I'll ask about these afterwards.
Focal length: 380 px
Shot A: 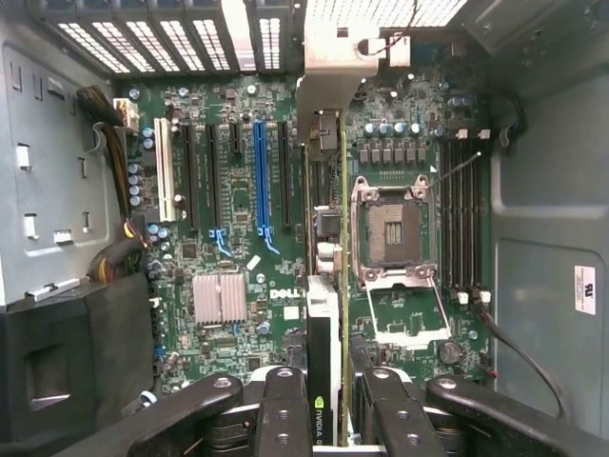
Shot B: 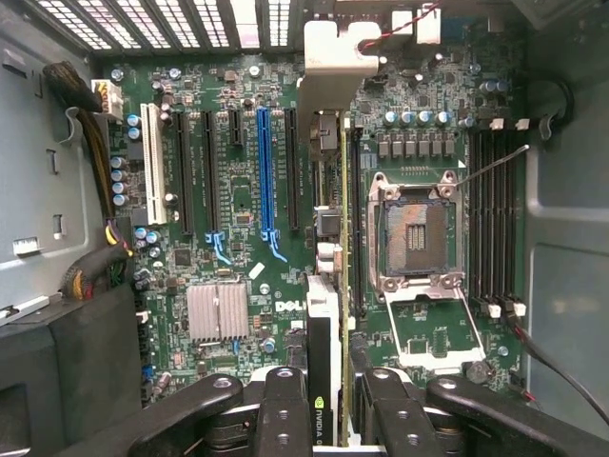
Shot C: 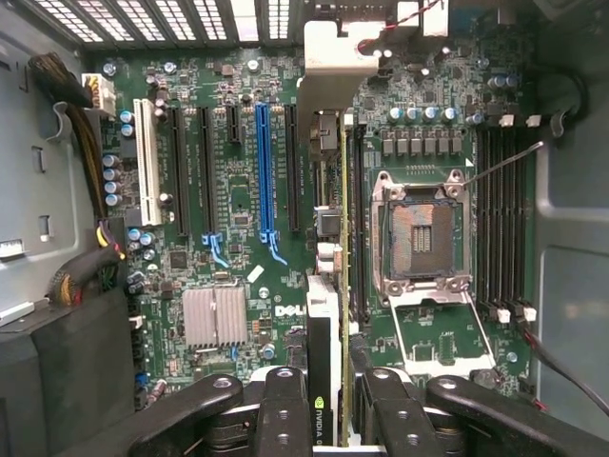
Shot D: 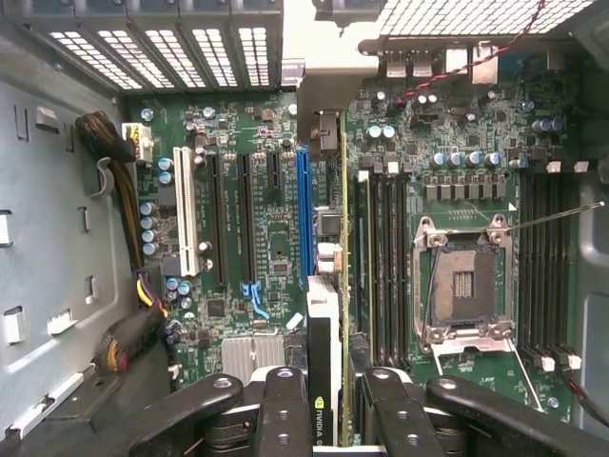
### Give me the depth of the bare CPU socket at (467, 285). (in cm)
27.9

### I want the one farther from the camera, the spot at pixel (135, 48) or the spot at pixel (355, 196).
spot at pixel (355, 196)

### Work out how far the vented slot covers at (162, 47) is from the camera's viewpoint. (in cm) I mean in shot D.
17.9

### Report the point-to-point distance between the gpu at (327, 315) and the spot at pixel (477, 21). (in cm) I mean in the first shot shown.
25.9

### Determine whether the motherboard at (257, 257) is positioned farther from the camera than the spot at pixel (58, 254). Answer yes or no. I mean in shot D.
yes

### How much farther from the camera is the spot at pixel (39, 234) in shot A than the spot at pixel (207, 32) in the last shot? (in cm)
4.9

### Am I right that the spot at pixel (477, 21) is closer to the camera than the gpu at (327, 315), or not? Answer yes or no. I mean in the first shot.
no

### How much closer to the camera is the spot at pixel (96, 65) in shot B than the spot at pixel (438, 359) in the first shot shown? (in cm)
8.0

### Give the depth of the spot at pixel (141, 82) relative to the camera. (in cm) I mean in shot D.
22.9

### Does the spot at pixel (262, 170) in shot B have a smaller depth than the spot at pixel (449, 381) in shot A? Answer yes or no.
no

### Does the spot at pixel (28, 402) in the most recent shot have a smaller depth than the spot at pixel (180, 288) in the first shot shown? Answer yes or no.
yes

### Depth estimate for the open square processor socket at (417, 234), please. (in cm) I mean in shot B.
29.7

